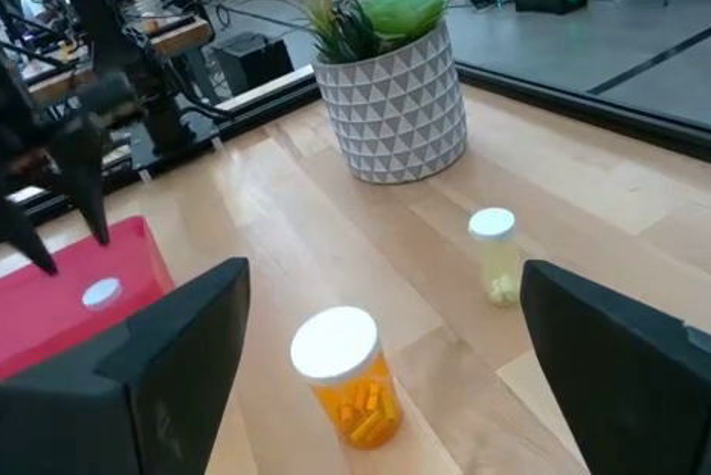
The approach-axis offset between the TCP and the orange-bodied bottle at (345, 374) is 9.0 cm.
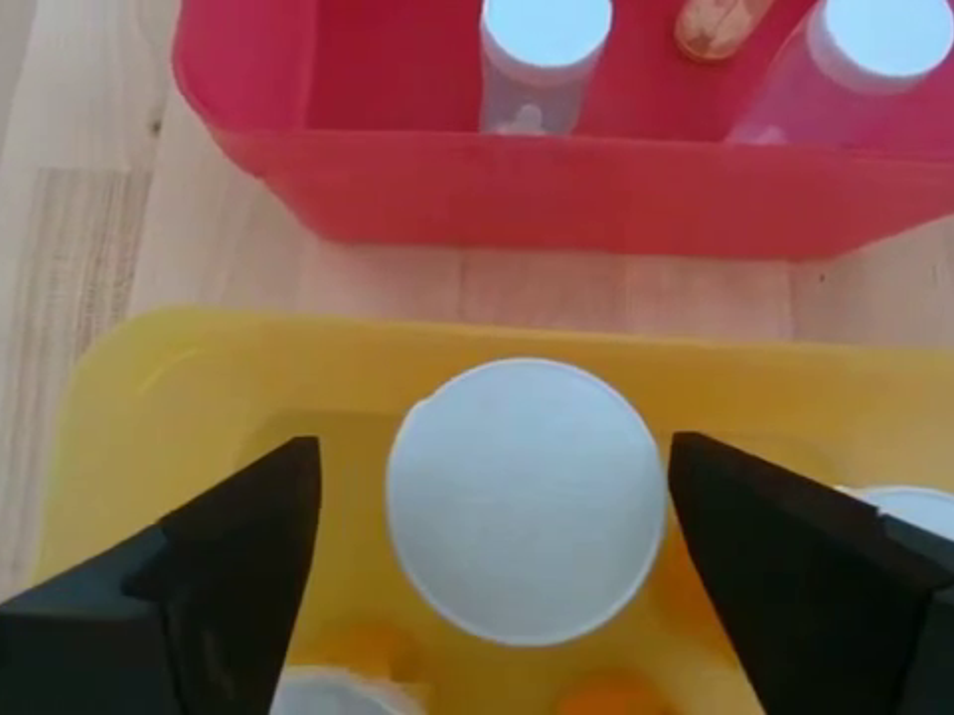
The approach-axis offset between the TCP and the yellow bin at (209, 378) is 2.8 cm.
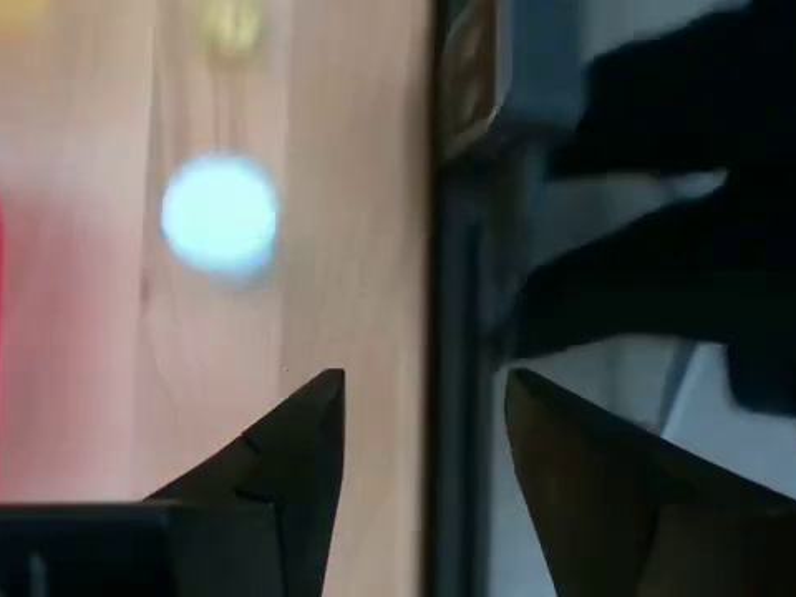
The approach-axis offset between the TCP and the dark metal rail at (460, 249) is 9.4 cm.
